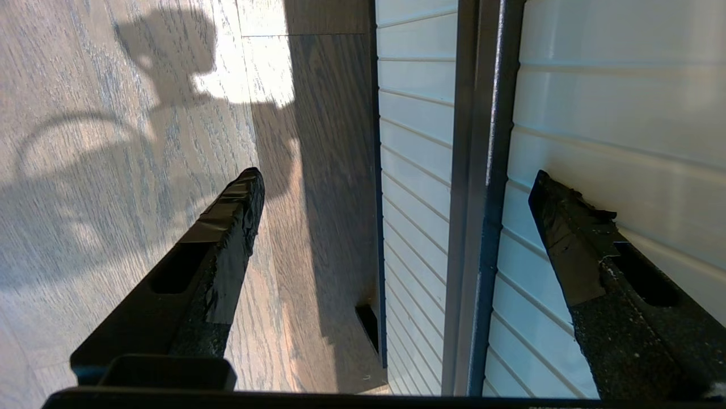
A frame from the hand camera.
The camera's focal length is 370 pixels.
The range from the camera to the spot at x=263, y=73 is 354 mm.
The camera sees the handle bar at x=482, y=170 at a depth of 150 mm.
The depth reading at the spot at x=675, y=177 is 89 mm.
